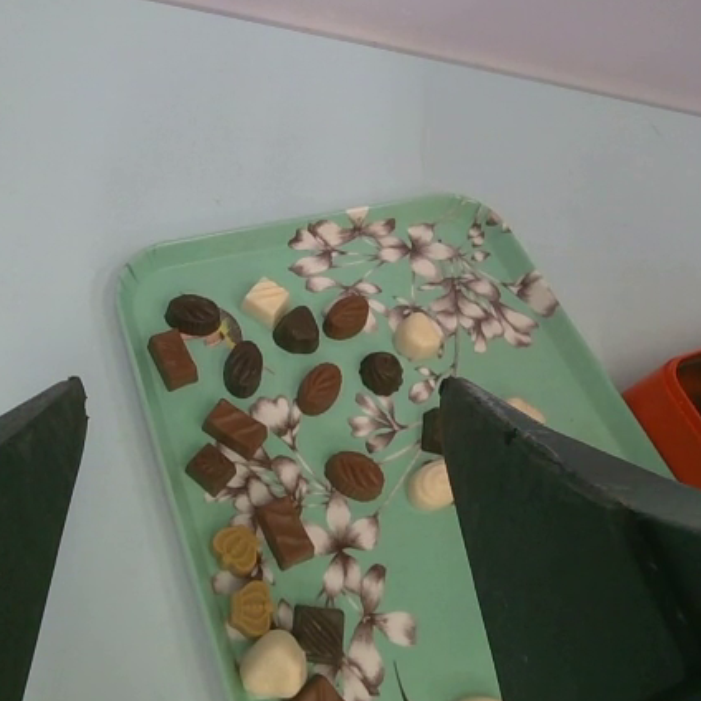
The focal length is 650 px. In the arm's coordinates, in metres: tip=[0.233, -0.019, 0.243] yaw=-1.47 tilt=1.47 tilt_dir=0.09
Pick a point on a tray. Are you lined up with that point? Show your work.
Tray: at (430, 253)
Where the gripper would land, going straight down: (202, 589)
Offset right in the image ≈ 0.162 m
Offset up in the image ≈ 0.247 m
Image right, in the arm's axes = (cos(yaw), sin(yaw)) = (cos(-1.47), sin(-1.47)) = (0.101, -0.995)
Image up, in the arm's axes = (-sin(yaw), cos(yaw)) = (0.995, 0.101)
Move = offset right × image right + offset up × image up = 0.162 × (0.101, -0.995) + 0.247 × (0.995, 0.101) = (0.262, -0.136) m
New position = tip + move = (0.233, -0.019) + (0.262, -0.136) = (0.495, -0.155) m
Length of the move = √(0.262² + (-0.136)²) = 0.295 m
Lined up (within 0.02 m)? 0.295 ≥ 0.02, so no
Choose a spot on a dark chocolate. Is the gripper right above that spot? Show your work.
Dark chocolate: at (169, 352)
Where the gripper would land, going straight down: (202, 589)
Offset right in the image ≈ -0.028 m
Offset up in the image ≈ 0.135 m
Image right, in the arm's axes = (cos(yaw), sin(yaw)) = (cos(-1.47), sin(-1.47)) = (0.101, -0.995)
Image up, in the arm's axes = (-sin(yaw), cos(yaw)) = (0.995, 0.101)
Move = offset right × image right + offset up × image up = -0.028 × (0.101, -0.995) + 0.135 × (0.995, 0.101) = (0.131, 0.041) m
New position = tip + move = (0.233, -0.019) + (0.131, 0.041) = (0.364, 0.022) m
Length of the move = √(0.131² + 0.041²) = 0.137 m
Lined up (within 0.02 m)? 0.137 ≥ 0.02, so no
